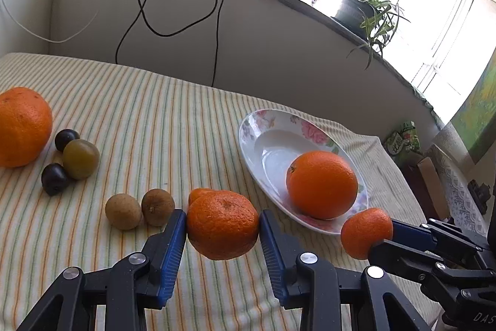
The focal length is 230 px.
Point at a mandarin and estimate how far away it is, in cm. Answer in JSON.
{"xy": [223, 224], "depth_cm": 10.4}
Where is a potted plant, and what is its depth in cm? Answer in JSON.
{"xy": [372, 10], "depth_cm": 38.6}
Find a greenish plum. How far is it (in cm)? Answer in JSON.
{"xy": [81, 159], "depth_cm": 15.2}
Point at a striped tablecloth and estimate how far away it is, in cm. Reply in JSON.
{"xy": [161, 118], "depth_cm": 24.7}
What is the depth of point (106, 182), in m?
0.170
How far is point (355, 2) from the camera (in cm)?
44.5
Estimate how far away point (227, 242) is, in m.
0.104
